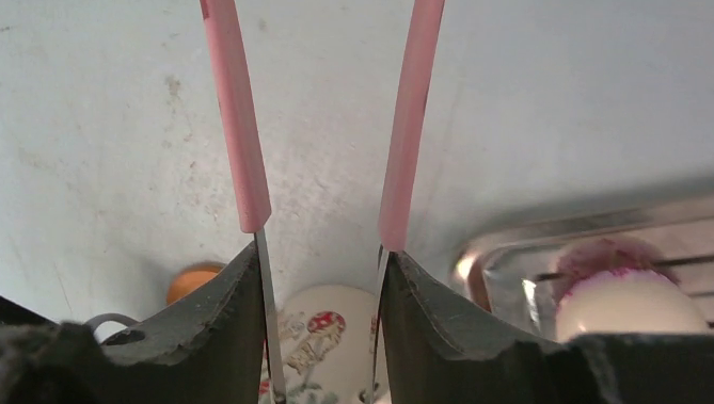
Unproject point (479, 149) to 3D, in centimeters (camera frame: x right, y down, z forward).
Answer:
(6.5, -2.8, 25.1)

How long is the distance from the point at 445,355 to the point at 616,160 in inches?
8.51

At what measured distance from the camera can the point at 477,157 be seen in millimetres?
253

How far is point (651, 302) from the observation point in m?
0.237

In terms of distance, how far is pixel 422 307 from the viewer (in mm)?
92

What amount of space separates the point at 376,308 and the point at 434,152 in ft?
0.349

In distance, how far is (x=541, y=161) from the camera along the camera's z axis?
0.809ft

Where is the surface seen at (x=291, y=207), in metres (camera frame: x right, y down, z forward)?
(-0.042, 0.003, 0.293)

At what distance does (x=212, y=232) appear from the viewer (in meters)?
0.316

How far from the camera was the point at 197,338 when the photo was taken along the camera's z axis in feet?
0.242

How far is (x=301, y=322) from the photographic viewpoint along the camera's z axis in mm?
281

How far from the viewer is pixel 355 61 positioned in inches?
9.57

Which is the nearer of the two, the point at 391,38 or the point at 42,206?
the point at 391,38

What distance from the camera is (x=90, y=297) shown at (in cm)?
37.7

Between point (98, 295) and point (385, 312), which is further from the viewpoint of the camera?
point (98, 295)

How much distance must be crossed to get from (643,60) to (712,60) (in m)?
0.027

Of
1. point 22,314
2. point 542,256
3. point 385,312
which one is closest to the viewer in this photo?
point 385,312

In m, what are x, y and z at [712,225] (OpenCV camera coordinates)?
(0.177, 0.012, 0.241)

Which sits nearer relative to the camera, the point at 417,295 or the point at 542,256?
the point at 417,295

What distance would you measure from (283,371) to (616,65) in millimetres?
222

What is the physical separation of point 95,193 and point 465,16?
27.7cm

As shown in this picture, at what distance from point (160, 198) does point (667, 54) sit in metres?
0.301

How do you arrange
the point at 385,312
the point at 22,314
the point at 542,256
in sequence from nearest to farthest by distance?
the point at 385,312, the point at 542,256, the point at 22,314
